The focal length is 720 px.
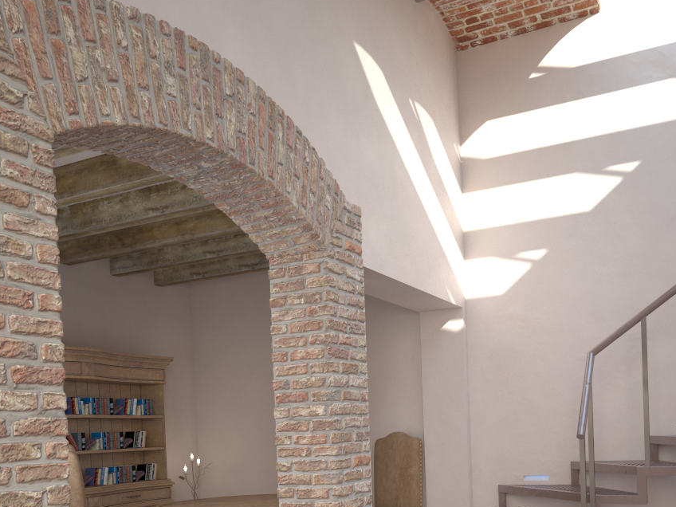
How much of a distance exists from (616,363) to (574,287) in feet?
2.24

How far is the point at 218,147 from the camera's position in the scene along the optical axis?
3.39m

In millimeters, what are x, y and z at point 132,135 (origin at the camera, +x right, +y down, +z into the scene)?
(-806, -438, 3135)

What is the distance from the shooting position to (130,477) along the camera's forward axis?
6.07 meters

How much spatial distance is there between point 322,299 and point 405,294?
1.46m

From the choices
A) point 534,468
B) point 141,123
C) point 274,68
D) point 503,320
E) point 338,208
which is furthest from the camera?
point 503,320

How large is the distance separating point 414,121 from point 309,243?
181 cm

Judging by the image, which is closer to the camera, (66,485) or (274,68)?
(66,485)

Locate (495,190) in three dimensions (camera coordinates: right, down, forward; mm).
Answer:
(1289, -503, 6183)

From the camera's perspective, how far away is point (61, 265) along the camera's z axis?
6.22 meters

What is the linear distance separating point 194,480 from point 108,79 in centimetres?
461

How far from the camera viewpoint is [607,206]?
571 cm

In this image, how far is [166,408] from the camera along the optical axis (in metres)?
6.91

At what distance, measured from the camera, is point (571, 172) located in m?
5.91

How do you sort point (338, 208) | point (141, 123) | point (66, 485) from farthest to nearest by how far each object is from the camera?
point (338, 208), point (141, 123), point (66, 485)

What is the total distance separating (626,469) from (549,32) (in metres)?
3.52

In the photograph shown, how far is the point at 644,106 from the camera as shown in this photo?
5741 mm

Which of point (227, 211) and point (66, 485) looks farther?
point (227, 211)

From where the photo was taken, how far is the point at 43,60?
2630 mm

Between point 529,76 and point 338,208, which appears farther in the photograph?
point 529,76

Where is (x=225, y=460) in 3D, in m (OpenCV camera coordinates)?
(-1.14, 2.01, 7.00)

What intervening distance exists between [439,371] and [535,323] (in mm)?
873

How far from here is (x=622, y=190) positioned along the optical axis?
568 cm
